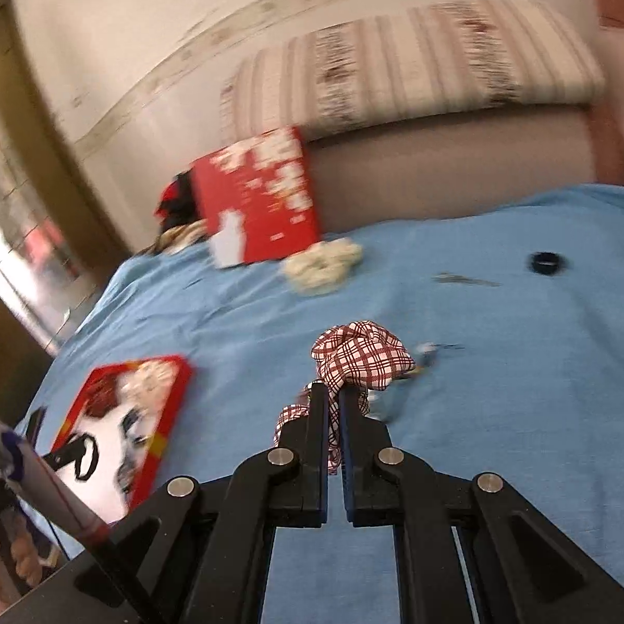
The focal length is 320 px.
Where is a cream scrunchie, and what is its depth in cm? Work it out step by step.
Pixel: (322, 267)
Opposite edges: (290, 284), (362, 247)
Size in pixels = √((362 - 290)² + (284 - 247)²) = 81 px
True size ≈ 12.2 cm
Distance from the camera = focal length · true size / size in pixels = 320 · 12.2 / 81 = 48.2 cm
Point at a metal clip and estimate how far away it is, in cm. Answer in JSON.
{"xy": [463, 278], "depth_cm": 38.8}
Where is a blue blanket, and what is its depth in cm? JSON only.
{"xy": [566, 418], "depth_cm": 21.0}
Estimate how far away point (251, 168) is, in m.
0.528
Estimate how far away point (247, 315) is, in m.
0.488
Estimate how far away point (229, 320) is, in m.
0.496
